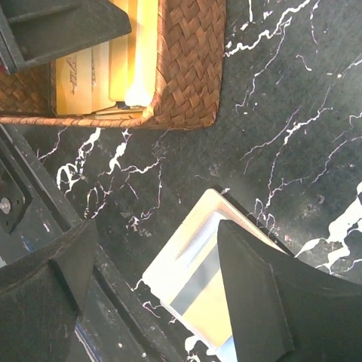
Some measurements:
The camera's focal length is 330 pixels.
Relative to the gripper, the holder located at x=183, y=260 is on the right.
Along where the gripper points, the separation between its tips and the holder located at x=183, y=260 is 3 cm.
